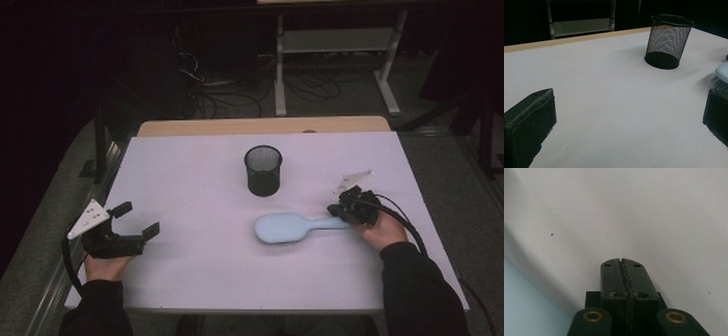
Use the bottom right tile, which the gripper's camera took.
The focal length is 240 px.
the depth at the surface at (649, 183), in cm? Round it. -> 14 cm
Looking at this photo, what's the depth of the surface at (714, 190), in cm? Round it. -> 14 cm
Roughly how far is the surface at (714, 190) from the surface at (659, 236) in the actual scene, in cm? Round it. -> 5 cm
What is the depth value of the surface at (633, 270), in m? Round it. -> 0.09 m
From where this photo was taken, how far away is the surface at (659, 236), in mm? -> 127 mm
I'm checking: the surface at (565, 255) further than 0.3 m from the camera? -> nope
